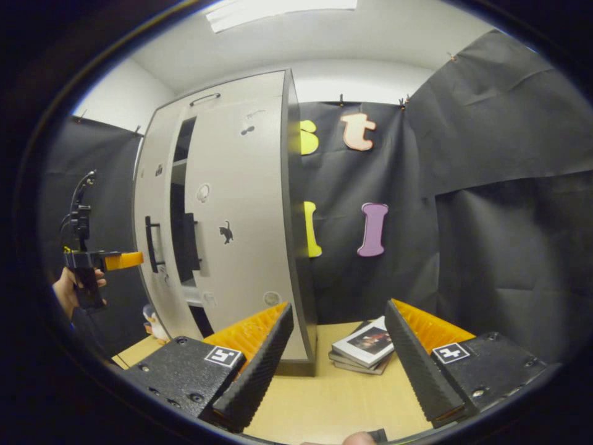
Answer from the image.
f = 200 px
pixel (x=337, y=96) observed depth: 99.6 centimetres
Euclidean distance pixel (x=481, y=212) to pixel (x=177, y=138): 107.2 centimetres
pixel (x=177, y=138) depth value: 52.2 centimetres
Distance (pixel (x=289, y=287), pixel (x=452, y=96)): 99.2 centimetres
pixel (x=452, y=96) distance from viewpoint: 45.4 centimetres
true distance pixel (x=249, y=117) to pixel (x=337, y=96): 87.3 centimetres
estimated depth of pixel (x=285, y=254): 44.1 centimetres
